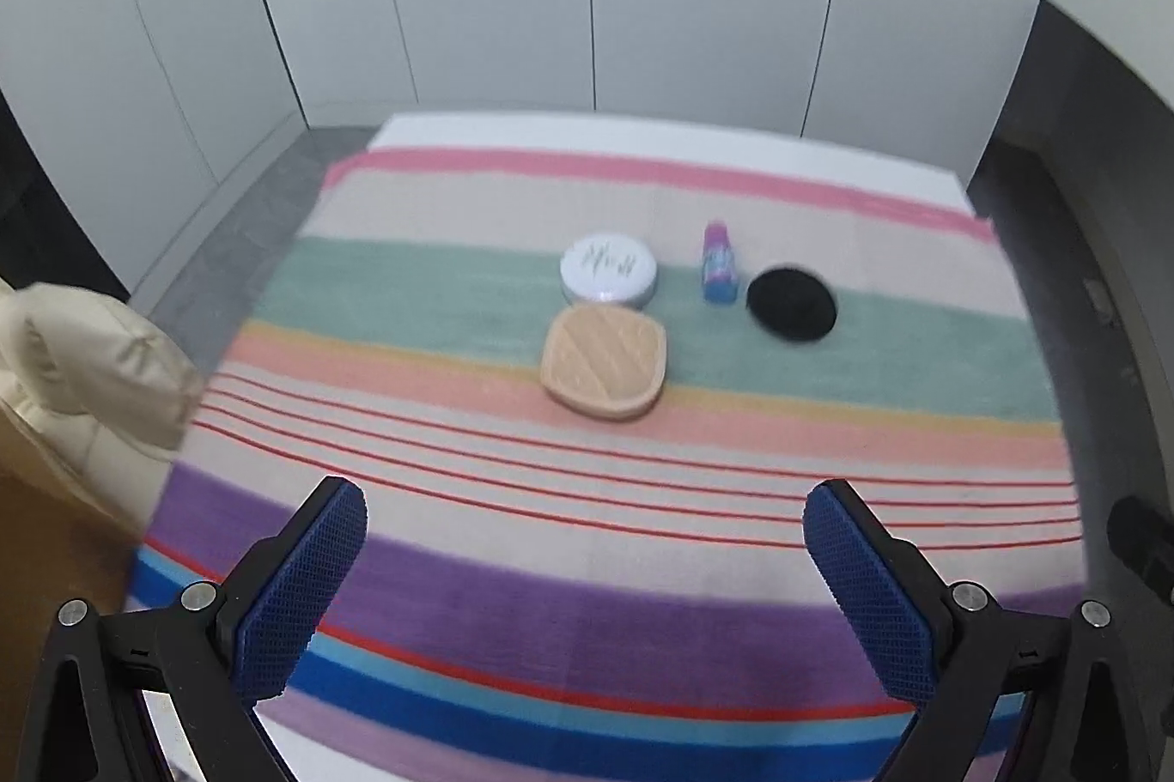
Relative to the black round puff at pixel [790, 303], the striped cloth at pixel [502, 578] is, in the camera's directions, 157 millimetres to the left, 127 millimetres down and 76 millimetres back.
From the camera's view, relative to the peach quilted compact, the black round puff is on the right.
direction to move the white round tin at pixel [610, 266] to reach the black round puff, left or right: right
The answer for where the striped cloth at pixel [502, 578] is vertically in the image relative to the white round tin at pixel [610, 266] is down.
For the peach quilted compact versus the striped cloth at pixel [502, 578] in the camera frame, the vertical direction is up.
